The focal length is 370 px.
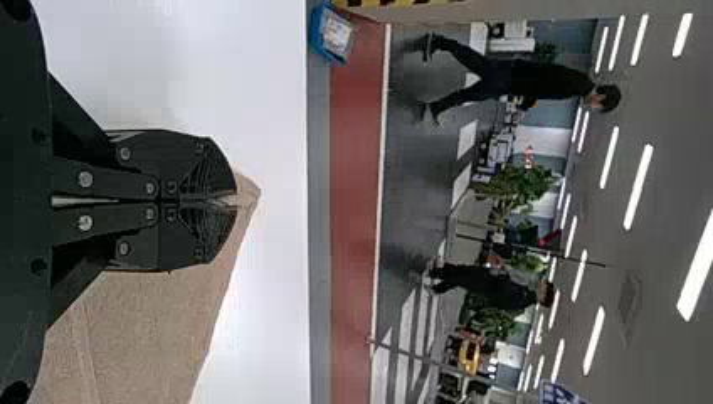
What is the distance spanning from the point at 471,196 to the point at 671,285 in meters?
4.72

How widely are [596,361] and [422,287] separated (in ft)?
10.14

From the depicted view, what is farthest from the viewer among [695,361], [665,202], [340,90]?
[665,202]

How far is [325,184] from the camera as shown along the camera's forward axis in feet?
7.69

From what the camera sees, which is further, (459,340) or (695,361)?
(459,340)

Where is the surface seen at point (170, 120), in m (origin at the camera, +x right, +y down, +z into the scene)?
(-0.172, -0.074, 0.336)

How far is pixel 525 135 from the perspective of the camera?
14168 mm

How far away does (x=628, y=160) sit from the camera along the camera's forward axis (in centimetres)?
602.1

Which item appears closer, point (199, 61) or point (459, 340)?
point (199, 61)

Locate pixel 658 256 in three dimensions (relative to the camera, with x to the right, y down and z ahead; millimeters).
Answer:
(3468, 646, 4142)

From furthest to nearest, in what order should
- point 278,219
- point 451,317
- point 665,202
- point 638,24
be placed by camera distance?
point 451,317, point 638,24, point 665,202, point 278,219

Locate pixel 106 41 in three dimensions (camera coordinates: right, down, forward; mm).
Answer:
(-192, -122, 277)

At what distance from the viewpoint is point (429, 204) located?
16.709ft

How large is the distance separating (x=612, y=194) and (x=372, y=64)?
6056mm

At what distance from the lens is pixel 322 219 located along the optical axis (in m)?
2.39

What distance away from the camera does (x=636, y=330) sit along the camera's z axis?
14.307 feet

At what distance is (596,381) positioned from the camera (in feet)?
18.29

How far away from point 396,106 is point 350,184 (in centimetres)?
102.3

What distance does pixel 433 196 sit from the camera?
5.22m

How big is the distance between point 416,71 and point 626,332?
4.25 metres

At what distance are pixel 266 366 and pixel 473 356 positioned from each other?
840.5 centimetres

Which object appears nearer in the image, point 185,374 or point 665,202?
point 185,374

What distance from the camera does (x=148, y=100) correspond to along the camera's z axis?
0.31m
